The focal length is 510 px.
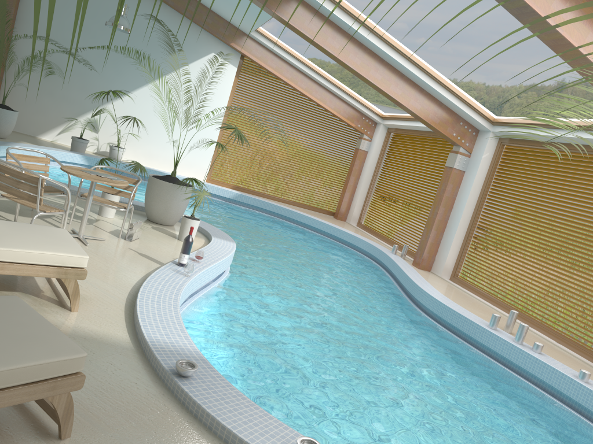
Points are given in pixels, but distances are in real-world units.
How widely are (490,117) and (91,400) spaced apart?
9030 mm

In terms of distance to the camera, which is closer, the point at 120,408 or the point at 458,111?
the point at 120,408

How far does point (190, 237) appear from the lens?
17.7 feet

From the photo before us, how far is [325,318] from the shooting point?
20.6 ft

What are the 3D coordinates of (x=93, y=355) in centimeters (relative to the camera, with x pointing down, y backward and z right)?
(84, -323, -128)

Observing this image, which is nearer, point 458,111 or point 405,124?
point 458,111

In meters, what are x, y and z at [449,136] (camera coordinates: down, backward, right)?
(-1.70, -10.21, 3.03)

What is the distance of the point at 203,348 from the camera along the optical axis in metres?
4.41

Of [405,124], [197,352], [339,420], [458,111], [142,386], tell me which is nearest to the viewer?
[142,386]

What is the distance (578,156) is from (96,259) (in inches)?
298

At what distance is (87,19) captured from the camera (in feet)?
41.9

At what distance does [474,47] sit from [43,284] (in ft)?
59.9

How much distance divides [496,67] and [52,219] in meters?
16.8

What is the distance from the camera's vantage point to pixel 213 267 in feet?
19.4

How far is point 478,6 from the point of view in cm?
1866

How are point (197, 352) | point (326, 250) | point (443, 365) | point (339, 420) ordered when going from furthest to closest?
point (326, 250)
point (443, 365)
point (339, 420)
point (197, 352)

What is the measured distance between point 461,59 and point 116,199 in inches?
621

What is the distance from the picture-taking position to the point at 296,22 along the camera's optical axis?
8950 mm

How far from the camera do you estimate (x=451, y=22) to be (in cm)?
1904

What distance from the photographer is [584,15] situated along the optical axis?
2.44 ft

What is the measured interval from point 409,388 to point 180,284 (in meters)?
2.39

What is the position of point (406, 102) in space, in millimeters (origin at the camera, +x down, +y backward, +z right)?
(-2286, -9816, 2109)

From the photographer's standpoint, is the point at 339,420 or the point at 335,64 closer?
the point at 339,420
